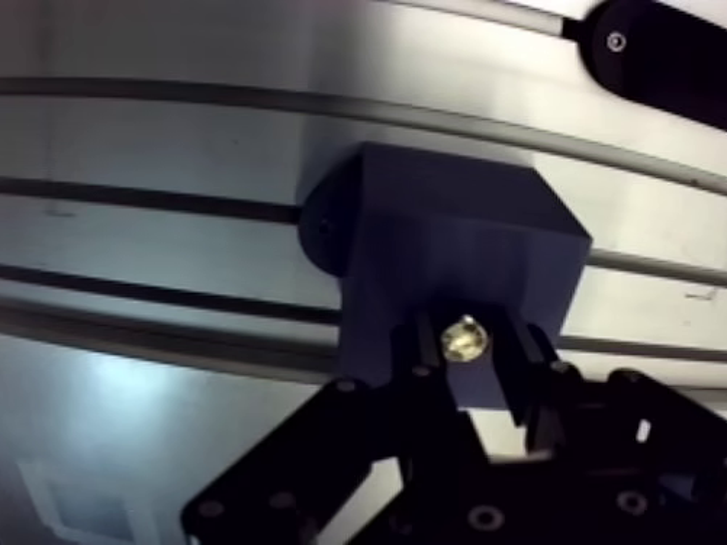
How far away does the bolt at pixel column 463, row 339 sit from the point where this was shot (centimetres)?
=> 17.5cm
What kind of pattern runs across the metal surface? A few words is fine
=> Long, roughly parallel grooves
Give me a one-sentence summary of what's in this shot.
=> Black gripper fingers are around a small shiny gold-coloured piece, with a dark blue block behind them on a grooved metal surface.
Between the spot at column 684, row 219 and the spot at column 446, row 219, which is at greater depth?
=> the spot at column 684, row 219
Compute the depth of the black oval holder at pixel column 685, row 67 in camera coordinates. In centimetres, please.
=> 19.1cm
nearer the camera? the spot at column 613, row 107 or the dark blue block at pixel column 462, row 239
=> the dark blue block at pixel column 462, row 239
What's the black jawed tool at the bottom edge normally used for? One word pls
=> Gripping
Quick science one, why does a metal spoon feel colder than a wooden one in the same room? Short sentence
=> Metal conducts heat away from your hand faster than wood does.
